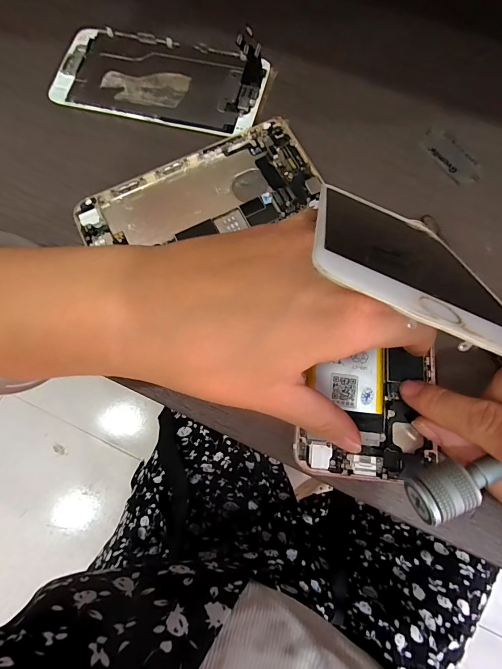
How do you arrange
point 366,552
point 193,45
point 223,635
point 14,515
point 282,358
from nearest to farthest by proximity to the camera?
point 282,358 → point 223,635 → point 193,45 → point 366,552 → point 14,515

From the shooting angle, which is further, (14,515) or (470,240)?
(14,515)

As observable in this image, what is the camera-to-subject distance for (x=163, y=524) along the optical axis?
42.1 centimetres

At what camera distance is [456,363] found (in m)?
0.174

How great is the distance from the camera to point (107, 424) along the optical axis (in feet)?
3.368

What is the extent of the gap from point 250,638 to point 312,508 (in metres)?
0.305

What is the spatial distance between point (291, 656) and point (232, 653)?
38 mm

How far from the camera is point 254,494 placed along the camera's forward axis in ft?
1.612

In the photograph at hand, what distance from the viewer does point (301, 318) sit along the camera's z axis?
0.107 meters

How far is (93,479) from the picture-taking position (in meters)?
0.976

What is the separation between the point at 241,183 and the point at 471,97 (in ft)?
0.539

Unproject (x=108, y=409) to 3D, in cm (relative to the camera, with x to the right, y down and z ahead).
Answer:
(-43.3, 22.7, 104.1)

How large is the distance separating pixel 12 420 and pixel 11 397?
6.7 cm

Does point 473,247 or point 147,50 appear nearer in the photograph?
point 473,247

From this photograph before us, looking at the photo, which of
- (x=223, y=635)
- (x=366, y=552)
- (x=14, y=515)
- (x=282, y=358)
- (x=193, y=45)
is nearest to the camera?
(x=282, y=358)

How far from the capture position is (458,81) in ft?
0.748

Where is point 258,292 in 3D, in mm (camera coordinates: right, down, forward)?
(2, -13, 109)

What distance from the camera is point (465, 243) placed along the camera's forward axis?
19.2cm

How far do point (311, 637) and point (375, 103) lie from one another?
13.38 inches

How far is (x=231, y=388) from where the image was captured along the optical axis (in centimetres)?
11.8

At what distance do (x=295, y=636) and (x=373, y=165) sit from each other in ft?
0.952

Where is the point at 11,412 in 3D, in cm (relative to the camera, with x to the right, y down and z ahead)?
(-71.7, 23.5, 102.6)

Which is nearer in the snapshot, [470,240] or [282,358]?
[282,358]
